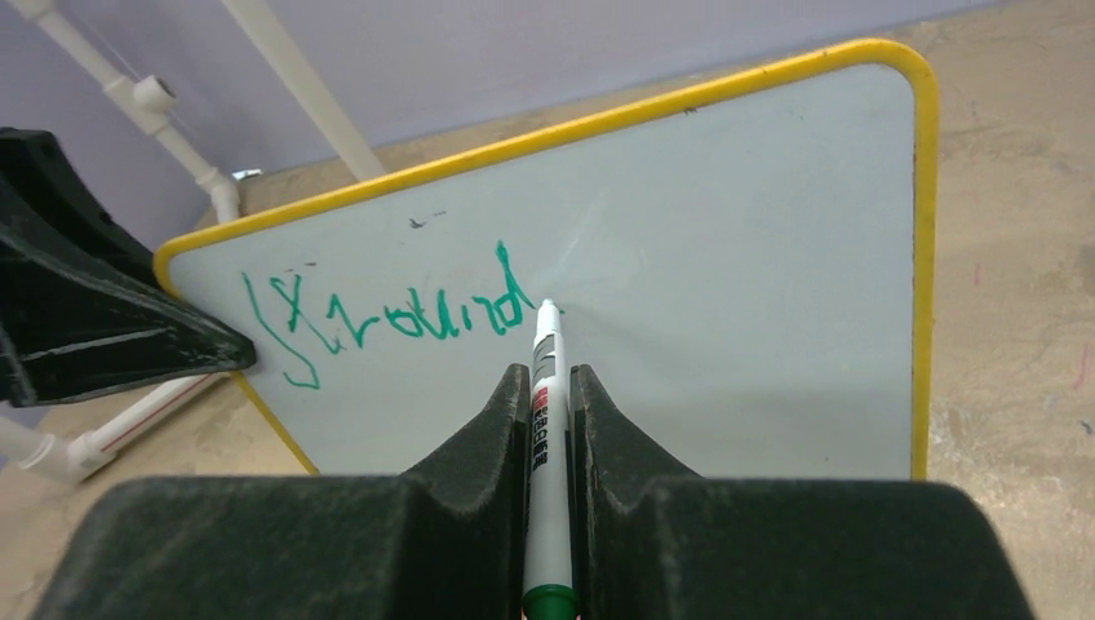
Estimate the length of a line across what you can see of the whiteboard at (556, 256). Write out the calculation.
Actual span ≈ 29.3 cm
Edge pixels: (158, 252), (931, 260)
Apparent span = √((931 - 158)² + (260 - 252)²) = 773 px
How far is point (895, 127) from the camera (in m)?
0.16
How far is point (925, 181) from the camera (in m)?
0.16
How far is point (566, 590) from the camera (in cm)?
8.3
